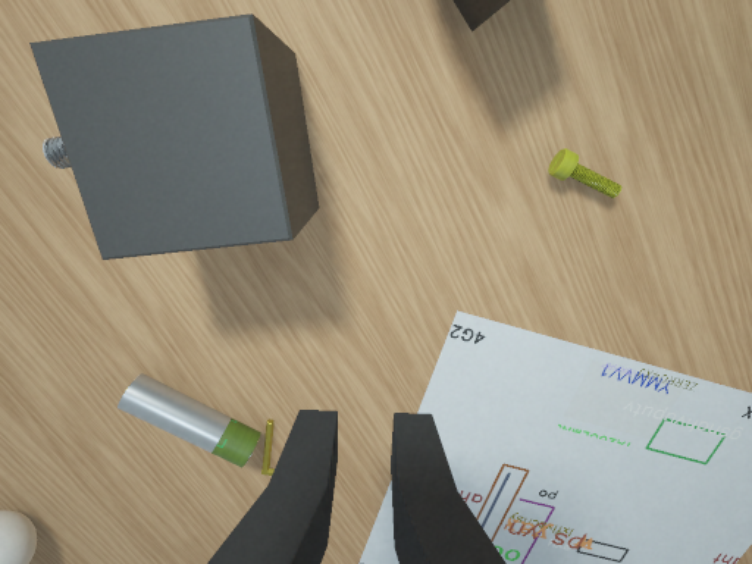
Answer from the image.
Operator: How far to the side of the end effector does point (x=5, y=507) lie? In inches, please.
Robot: 8.2 in left or so.
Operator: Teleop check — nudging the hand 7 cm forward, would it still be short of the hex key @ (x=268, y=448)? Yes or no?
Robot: Yes.
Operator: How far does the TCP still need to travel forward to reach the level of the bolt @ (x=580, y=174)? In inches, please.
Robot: 3.3 in more.
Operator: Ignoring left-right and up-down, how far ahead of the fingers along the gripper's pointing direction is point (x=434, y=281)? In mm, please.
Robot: About 93 mm, forward only.
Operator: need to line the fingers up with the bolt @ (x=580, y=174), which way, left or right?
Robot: That's right.
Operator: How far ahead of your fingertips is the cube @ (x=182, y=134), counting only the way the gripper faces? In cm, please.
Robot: I'd say 3.5 cm.
